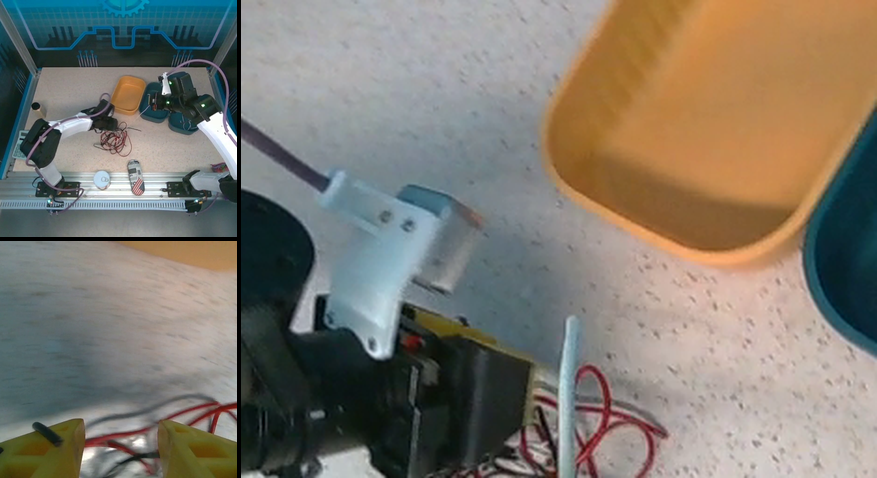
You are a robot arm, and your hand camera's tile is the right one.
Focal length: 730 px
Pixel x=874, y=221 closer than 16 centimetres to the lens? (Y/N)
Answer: N
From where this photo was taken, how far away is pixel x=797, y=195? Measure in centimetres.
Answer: Approximately 41.0 centimetres
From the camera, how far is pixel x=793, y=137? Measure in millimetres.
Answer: Approximately 422 millimetres
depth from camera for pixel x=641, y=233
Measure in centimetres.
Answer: Approximately 37.6 centimetres
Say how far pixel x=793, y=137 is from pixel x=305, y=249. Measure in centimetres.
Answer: Approximately 28.6 centimetres
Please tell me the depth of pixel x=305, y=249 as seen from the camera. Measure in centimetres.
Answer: Approximately 25.6 centimetres
